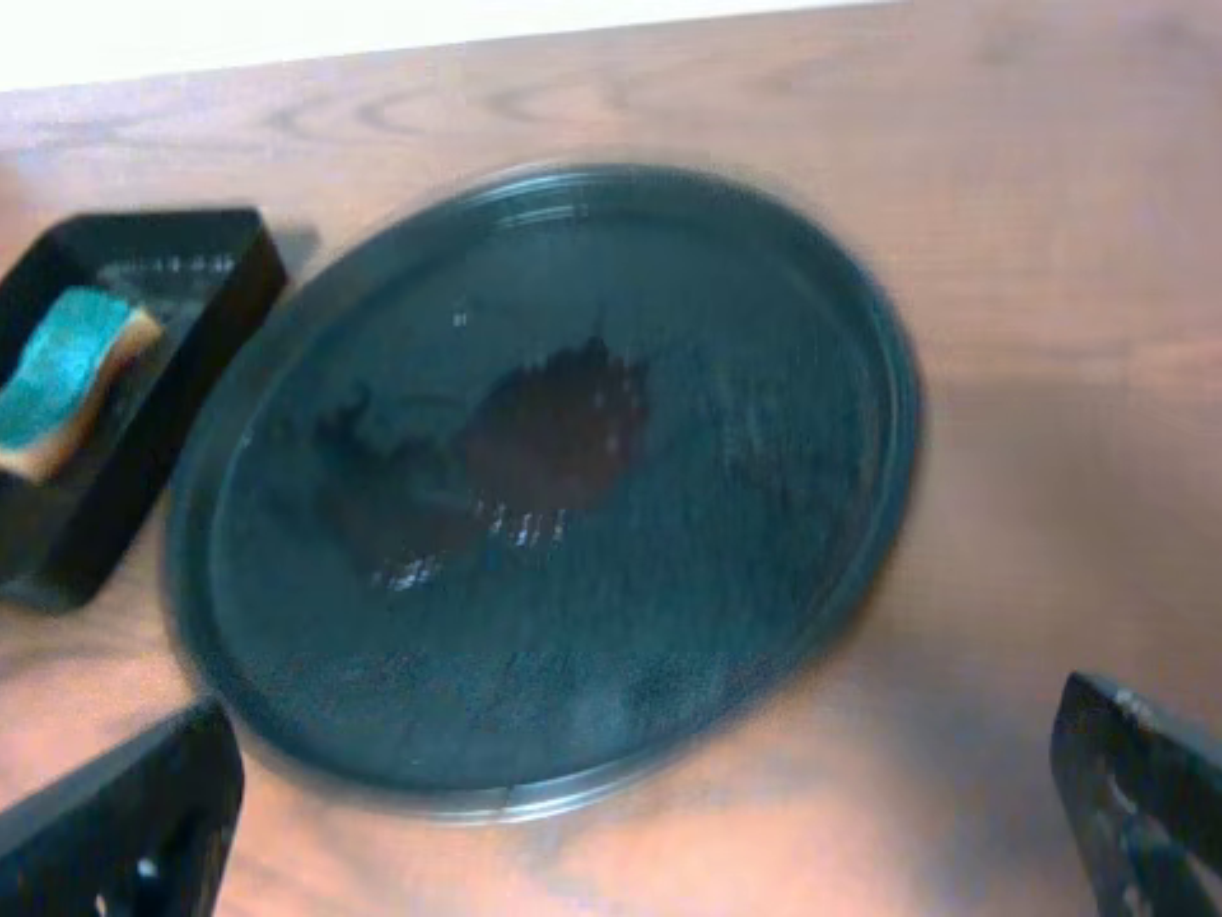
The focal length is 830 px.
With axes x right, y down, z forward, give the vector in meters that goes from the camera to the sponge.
(-0.333, -0.011, 0.454)
